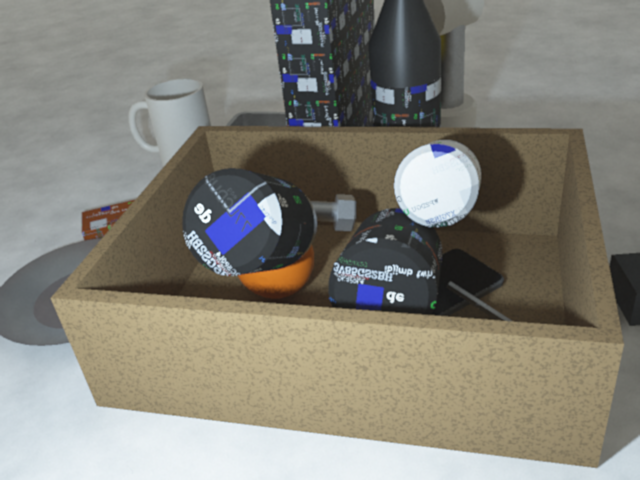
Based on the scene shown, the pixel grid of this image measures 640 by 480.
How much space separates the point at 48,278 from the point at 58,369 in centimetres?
14.5

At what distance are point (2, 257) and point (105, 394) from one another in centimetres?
31.4

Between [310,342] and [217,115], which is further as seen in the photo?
[217,115]

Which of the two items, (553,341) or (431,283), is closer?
(553,341)

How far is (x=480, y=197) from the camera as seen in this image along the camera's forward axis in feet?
2.28

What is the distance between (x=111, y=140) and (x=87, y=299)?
584mm

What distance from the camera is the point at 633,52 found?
1104mm

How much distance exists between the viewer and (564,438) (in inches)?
18.16

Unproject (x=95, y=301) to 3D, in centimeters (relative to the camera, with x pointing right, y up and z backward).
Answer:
(-16.6, -4.6, -49.2)

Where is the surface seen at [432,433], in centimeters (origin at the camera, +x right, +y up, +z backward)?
(8.3, -14.2, -49.0)

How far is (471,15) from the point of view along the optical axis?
850mm

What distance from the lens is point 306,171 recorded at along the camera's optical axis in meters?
0.72

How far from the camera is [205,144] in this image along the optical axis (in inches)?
28.62

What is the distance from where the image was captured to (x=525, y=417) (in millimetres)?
458

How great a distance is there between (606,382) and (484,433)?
96mm

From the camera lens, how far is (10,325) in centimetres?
65.0

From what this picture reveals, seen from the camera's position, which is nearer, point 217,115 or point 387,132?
point 387,132
